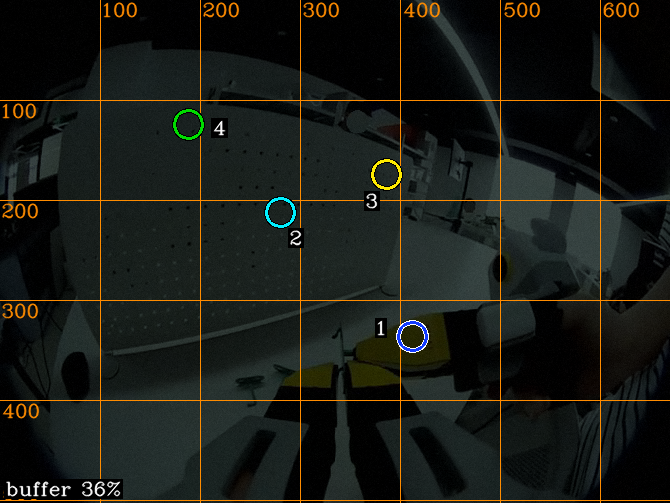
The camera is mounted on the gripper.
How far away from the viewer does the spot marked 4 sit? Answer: 195mm
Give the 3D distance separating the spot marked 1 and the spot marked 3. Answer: 440mm
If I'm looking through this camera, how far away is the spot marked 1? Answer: 102mm
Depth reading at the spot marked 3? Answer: 469mm
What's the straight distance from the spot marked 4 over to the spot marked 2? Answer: 200mm
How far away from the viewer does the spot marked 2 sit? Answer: 342mm
